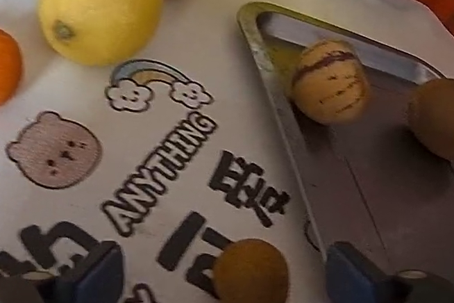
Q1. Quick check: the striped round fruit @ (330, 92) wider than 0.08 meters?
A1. Nope

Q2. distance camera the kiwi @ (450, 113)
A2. The kiwi @ (450, 113) sits about 30.8 centimeters away.

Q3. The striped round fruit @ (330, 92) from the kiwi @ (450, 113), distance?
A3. Best guess: 9.9 centimeters.

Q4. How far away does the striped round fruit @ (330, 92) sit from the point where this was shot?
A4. 26.5 centimeters.

